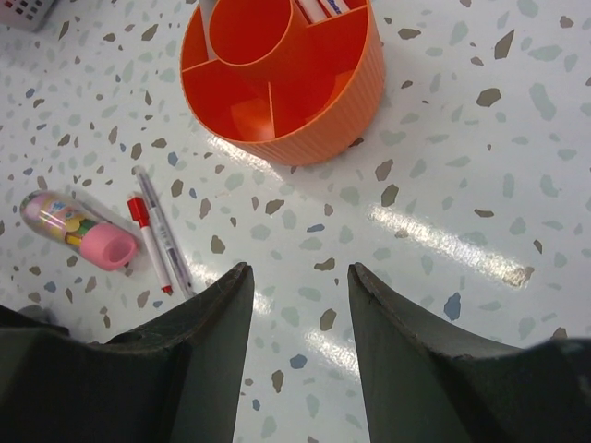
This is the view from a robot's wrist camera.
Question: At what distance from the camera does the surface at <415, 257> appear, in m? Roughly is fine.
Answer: 0.30

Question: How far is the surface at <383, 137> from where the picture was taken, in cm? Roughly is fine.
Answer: 32

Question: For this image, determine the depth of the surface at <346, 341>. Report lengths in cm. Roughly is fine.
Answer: 31

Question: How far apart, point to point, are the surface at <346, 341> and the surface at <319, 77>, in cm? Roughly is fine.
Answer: 21

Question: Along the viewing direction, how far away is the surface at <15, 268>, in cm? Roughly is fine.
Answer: 43

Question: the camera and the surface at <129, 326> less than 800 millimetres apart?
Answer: Yep.

